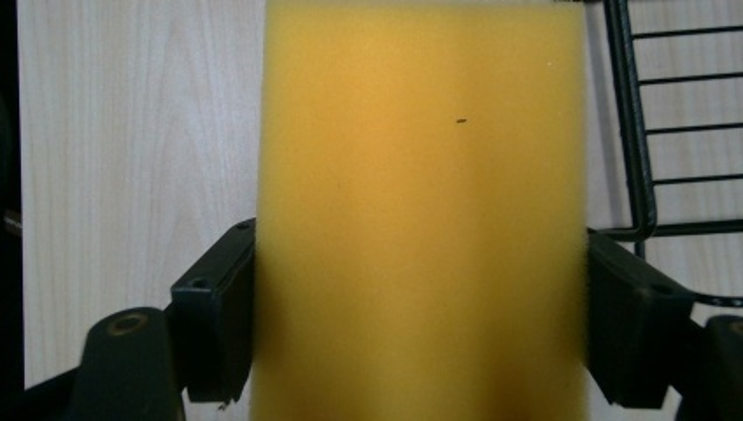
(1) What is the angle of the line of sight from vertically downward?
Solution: 3°
